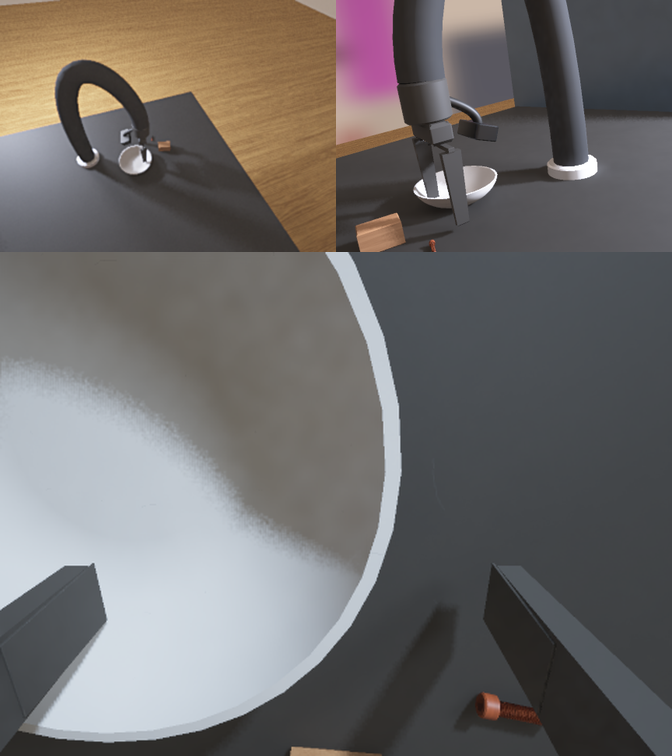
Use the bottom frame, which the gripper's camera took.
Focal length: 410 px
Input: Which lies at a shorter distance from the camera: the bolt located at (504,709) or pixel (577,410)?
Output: pixel (577,410)
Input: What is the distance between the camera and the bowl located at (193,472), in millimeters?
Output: 108 millimeters
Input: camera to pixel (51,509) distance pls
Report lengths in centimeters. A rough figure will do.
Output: 11 centimeters
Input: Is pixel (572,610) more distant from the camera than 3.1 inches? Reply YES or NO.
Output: YES
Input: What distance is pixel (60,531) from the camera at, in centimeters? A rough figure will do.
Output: 11 centimeters
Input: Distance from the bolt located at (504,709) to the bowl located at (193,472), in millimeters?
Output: 122 millimeters
